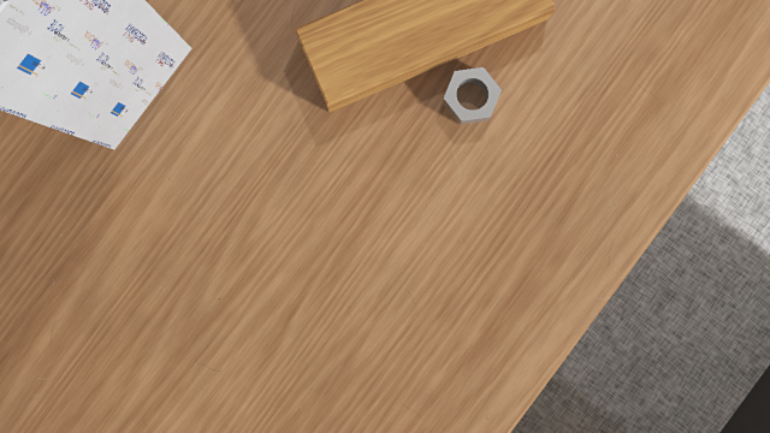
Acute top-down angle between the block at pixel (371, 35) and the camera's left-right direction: 23 degrees
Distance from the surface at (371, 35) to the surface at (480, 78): 60 mm
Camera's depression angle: 88 degrees
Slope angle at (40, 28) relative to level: 90 degrees
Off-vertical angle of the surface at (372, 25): 90 degrees
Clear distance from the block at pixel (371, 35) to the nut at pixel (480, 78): 7 mm
